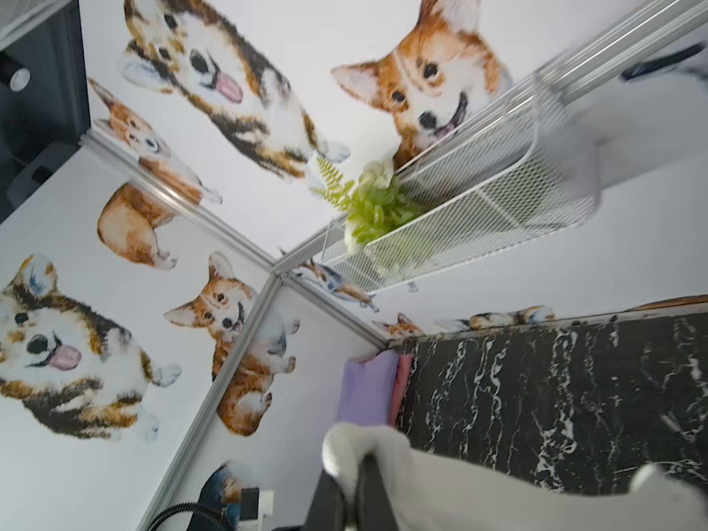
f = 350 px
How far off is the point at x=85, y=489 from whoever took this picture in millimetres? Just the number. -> 685
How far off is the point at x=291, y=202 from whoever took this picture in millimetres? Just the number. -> 707
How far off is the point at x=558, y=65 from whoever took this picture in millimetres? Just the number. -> 363
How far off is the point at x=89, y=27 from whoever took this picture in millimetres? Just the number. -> 549
